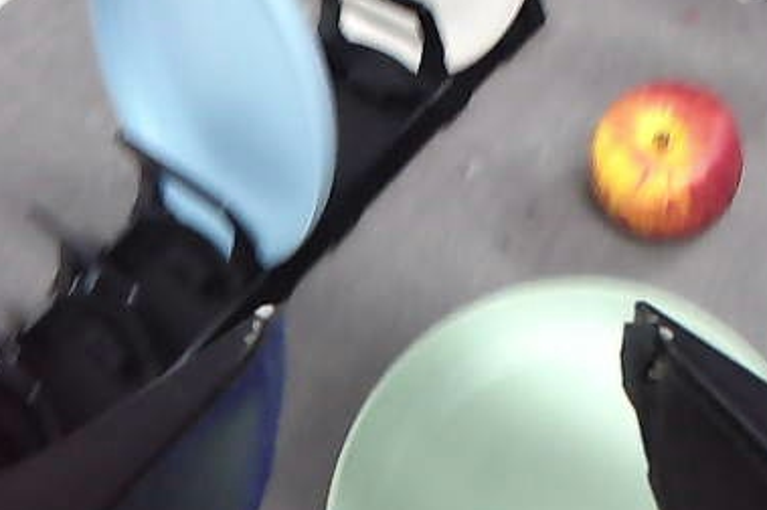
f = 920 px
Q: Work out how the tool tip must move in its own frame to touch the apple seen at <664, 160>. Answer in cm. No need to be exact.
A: 10 cm right; 8 cm down; 28 cm forward
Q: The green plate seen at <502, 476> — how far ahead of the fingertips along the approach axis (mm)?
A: 219 mm
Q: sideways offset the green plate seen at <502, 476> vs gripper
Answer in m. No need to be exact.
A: 0.02 m right
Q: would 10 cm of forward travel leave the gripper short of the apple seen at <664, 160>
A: yes
